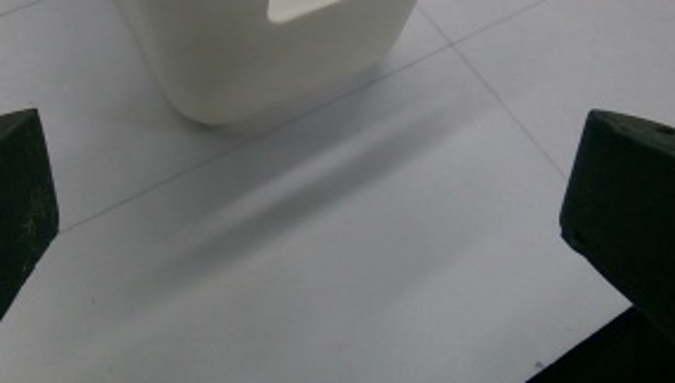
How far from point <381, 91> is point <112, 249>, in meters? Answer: About 0.109 m.
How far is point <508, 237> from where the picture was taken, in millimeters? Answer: Its depth is about 177 mm.
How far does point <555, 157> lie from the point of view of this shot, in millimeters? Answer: 192 mm or so.
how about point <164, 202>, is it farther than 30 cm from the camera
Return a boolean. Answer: False
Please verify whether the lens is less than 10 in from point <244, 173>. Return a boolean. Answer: True
